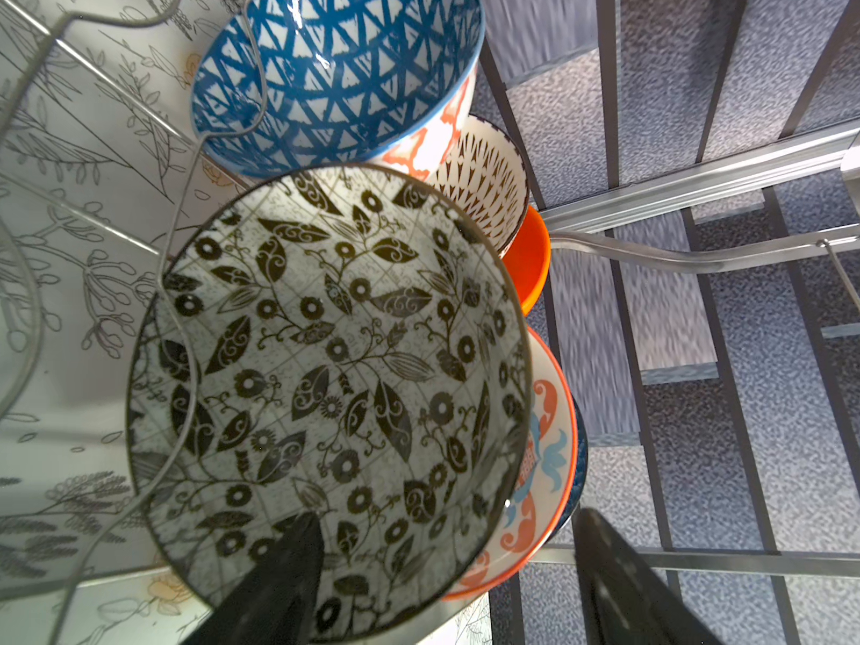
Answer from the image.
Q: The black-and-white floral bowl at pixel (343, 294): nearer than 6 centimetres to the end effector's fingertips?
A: no
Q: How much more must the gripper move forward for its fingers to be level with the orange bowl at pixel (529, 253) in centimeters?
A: ~19.3 centimetres
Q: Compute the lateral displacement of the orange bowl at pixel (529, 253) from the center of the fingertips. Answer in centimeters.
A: right by 5.8 centimetres
